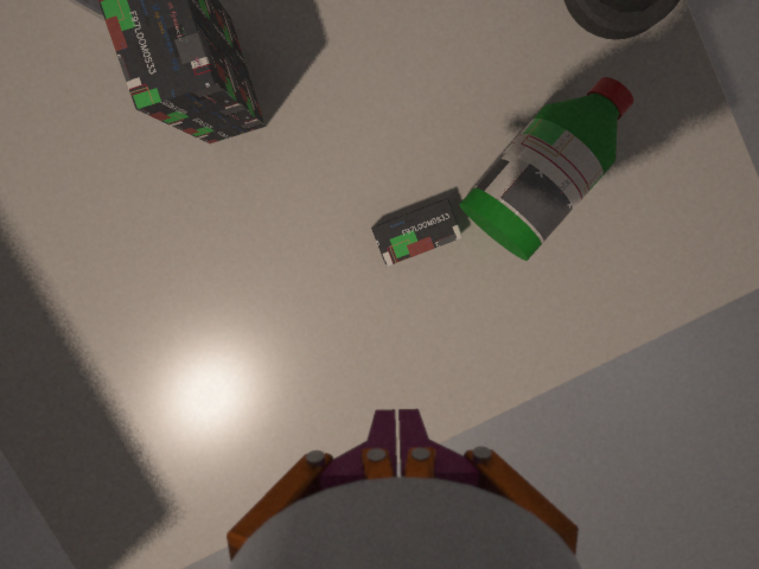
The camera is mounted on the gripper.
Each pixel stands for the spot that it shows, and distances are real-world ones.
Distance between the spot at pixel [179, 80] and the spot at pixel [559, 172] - 24.3 cm
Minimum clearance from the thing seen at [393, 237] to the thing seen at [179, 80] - 11.5 cm
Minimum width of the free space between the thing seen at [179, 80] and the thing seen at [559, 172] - 16.2 cm
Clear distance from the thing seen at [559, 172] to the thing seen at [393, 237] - 0.6 cm
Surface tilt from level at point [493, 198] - 38 deg
